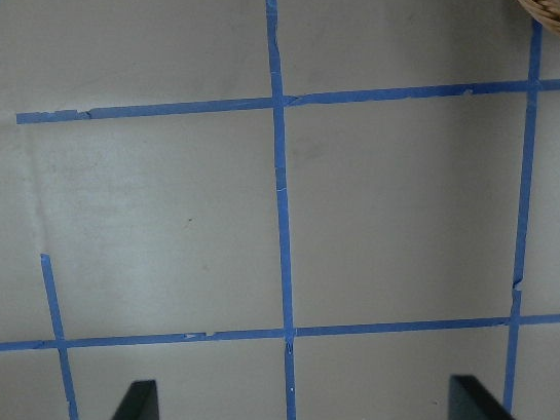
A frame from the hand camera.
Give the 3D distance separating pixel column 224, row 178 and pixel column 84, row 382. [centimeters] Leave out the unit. 28.0
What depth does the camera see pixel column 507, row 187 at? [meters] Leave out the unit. 0.469
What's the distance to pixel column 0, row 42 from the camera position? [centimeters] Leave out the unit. 42.9
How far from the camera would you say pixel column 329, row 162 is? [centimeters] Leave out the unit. 46.0
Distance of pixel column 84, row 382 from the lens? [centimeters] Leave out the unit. 51.8
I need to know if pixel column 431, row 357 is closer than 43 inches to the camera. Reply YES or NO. YES
